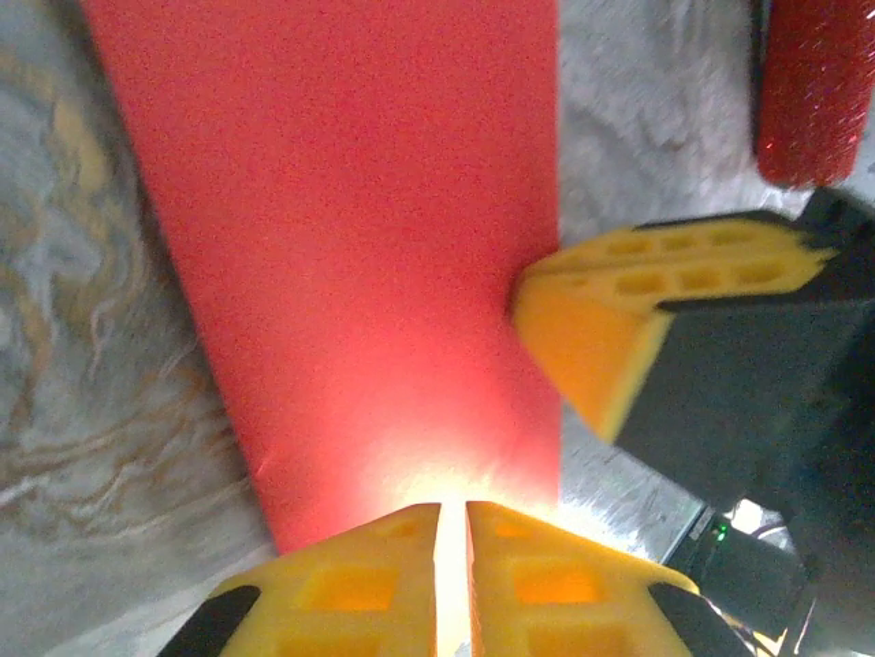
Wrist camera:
I want to know how far the red sheet seen at (347, 156) is from the camera.
Options: 2.1 centimetres | 8.9 centimetres | 4.3 centimetres | 18.3 centimetres
Answer:
8.9 centimetres
How far does the camera sit from the red glittery tube seen at (818, 74)?
Options: 20.3 centimetres | 36.1 centimetres | 64.2 centimetres
Answer:
20.3 centimetres
how much sideways and how much vertical for the gripper to target the red sheet seen at (347, 156)
Options: left by 1.8 centimetres, then down by 5.9 centimetres | left by 1.8 centimetres, then up by 5.9 centimetres
Answer:
left by 1.8 centimetres, then up by 5.9 centimetres
Please give the horizontal and the vertical move that line up the jaws with the red glittery tube seen at (818, 74).
Options: left by 14.0 centimetres, then up by 7.2 centimetres | left by 14.0 centimetres, then down by 7.2 centimetres | right by 14.0 centimetres, then down by 7.2 centimetres | right by 14.0 centimetres, then up by 7.2 centimetres
Answer:
right by 14.0 centimetres, then up by 7.2 centimetres
